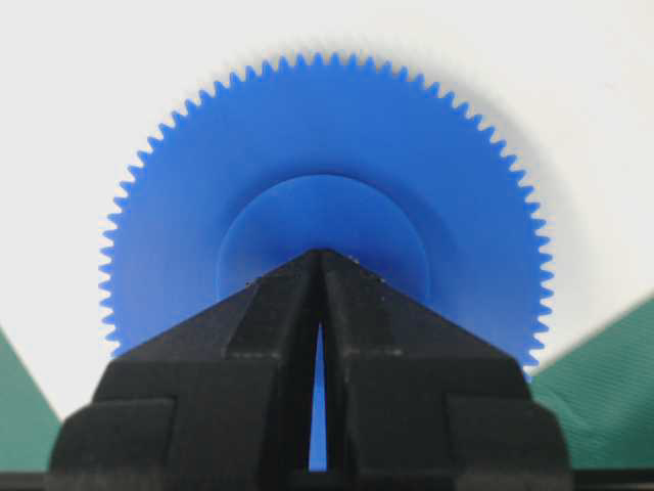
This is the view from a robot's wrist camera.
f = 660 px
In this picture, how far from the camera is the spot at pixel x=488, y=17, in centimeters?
I'd say 18.5 centimeters.
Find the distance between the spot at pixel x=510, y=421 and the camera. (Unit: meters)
That's 0.072 meters.
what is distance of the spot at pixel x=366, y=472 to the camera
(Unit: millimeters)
I'd estimate 66 millimeters.
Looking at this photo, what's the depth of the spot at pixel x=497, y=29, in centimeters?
Roughly 18.5 centimeters from the viewpoint.
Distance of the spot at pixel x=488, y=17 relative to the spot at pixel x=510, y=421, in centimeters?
Somewhere around 14.3 centimeters.
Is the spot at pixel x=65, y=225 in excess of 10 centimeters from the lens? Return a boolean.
True
